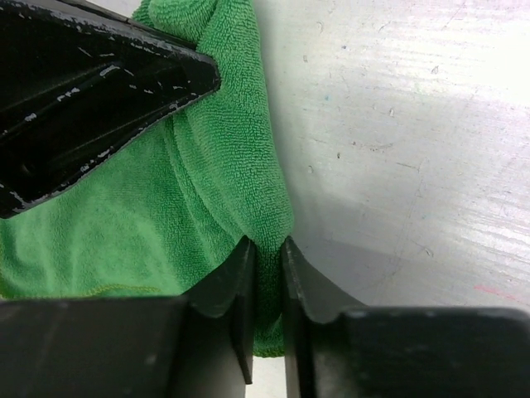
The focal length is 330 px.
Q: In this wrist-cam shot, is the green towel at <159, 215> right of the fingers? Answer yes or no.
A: no
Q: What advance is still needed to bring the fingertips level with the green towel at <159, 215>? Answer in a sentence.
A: The remaining forward travel before the fingers are even with the green towel at <159, 215> is 19 mm.
